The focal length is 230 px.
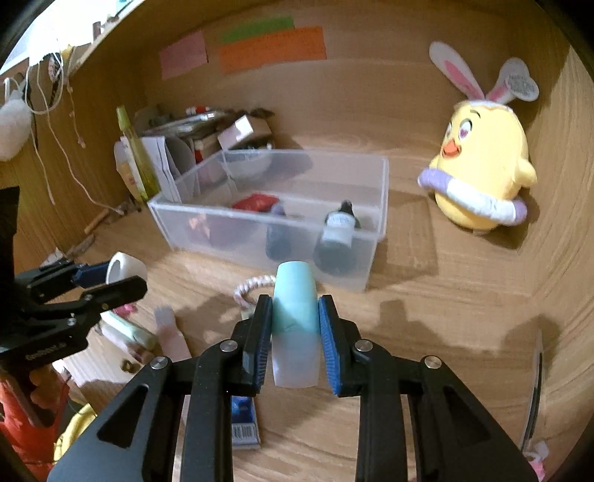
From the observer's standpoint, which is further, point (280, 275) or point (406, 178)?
point (406, 178)

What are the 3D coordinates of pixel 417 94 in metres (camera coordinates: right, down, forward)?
(0.196, -0.240, 0.263)

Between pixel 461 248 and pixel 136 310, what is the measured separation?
39.8 centimetres

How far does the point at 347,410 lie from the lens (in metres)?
0.130

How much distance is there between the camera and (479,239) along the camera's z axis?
0.771 ft

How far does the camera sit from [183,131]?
30.7 cm

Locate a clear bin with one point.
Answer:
(260, 237)

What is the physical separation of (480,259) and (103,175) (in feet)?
2.353

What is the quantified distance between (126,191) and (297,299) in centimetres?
56.5

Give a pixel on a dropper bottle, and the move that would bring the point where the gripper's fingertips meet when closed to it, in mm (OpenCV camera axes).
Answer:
[338,237], offset (33, -43, 41)

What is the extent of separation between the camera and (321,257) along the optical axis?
0.639ft

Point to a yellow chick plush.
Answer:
[483,163]

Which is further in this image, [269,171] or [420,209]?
[269,171]

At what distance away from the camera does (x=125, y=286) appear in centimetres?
13.0

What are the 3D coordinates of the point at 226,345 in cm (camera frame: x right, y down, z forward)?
(-2.4, 3.6, 7.5)

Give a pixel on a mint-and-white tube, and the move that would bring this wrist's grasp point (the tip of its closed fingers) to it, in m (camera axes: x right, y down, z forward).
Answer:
(295, 326), offset (0.000, 0.002, -0.024)

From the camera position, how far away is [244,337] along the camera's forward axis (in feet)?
0.271

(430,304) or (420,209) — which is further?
(420,209)

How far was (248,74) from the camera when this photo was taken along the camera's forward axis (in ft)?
1.098

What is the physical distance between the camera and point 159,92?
402 millimetres

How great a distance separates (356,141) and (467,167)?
0.700 feet
